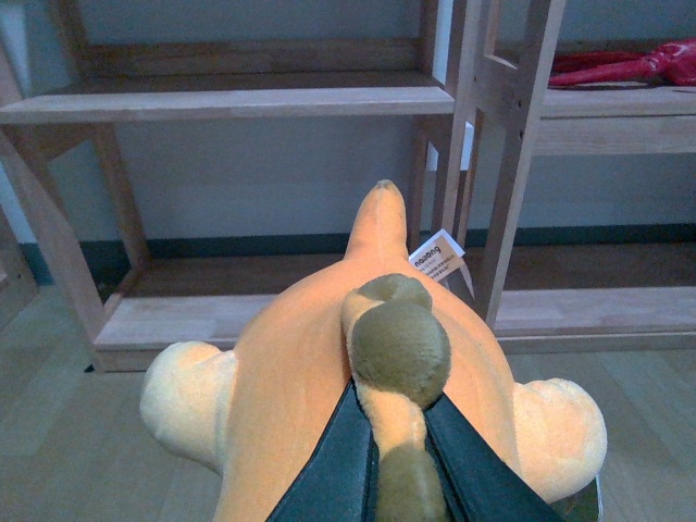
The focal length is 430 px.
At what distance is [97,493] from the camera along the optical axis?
62.4 centimetres

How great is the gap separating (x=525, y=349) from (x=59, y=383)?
89.3cm

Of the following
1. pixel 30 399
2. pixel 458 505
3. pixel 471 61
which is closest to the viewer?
pixel 458 505

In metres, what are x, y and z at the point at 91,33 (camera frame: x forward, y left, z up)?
(0.804, 0.480, 0.436)

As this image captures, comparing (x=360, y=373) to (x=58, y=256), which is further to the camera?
(x=58, y=256)

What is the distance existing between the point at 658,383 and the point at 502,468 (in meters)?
0.930

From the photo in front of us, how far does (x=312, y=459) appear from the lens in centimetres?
6.7

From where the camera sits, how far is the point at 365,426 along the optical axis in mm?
73

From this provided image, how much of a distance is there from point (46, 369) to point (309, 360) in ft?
2.992

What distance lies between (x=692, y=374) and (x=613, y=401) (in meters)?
0.187

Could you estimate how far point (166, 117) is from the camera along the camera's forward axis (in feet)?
1.897

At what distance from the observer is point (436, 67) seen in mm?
721

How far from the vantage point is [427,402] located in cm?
7.7

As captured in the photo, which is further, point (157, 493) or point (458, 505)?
point (157, 493)

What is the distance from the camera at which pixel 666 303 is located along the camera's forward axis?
93.0 centimetres

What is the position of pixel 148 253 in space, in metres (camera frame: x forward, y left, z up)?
(1.080, 0.499, 0.028)

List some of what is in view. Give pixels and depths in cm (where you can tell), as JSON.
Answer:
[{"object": "white tag", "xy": [436, 256]}, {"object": "red toy", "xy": [626, 69], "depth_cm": 65.2}, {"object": "orange-yellow plush animal", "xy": [294, 381], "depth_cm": 12.0}]

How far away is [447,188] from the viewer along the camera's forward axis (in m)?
0.685
